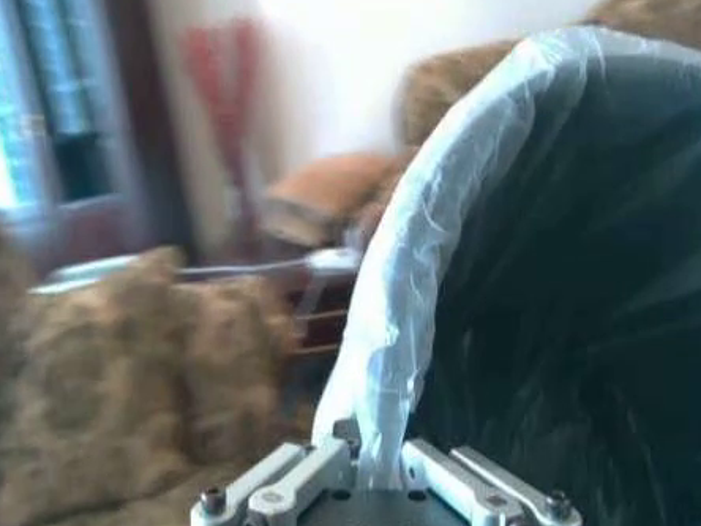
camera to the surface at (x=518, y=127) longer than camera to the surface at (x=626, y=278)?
no

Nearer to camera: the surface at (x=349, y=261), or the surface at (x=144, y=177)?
surface at (x=349, y=261)

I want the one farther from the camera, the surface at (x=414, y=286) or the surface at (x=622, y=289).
surface at (x=622, y=289)

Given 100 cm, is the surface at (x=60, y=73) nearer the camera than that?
no

